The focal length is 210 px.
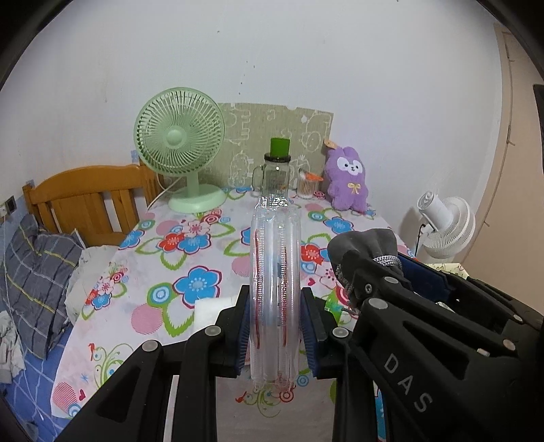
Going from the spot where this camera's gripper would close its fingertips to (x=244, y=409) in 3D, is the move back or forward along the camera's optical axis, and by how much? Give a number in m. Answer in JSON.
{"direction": "forward", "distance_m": 0.046}

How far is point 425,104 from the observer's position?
0.532 metres

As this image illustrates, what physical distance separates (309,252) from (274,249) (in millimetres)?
325

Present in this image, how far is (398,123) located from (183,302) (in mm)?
850

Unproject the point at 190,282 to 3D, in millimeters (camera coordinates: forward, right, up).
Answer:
(331, -141, -76)

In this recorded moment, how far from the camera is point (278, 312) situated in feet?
0.323

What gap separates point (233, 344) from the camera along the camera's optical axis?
7.1 cm

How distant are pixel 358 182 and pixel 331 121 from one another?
22.2cm

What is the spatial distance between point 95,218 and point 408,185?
133.3cm

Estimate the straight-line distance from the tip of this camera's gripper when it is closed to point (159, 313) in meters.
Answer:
0.237

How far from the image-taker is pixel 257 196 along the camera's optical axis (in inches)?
25.13

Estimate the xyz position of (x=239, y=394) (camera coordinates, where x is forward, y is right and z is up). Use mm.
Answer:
(192, -41, -183)

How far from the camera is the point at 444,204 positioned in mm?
622

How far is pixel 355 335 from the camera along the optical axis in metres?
0.063

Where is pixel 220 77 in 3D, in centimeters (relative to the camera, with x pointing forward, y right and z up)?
(47.6, -16.0, 48.0)

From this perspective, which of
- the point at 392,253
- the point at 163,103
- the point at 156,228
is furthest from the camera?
the point at 156,228

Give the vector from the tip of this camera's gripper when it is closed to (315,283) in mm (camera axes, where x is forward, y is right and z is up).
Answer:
(224, 71, -45)

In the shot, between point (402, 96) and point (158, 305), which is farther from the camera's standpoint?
point (402, 96)

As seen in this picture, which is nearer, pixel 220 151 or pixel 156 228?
pixel 156 228

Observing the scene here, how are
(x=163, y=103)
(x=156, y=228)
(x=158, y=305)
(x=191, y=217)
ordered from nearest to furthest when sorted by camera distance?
(x=158, y=305)
(x=163, y=103)
(x=156, y=228)
(x=191, y=217)

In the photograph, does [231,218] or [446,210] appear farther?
[446,210]

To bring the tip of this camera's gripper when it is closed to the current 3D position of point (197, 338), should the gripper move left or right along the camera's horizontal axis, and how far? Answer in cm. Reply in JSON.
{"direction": "left", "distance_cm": 3.0}

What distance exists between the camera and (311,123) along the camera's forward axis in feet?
1.943

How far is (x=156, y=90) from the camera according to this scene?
18.02 inches

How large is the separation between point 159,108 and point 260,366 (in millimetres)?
476

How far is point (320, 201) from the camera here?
2.124 ft

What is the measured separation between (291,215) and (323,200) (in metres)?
0.560
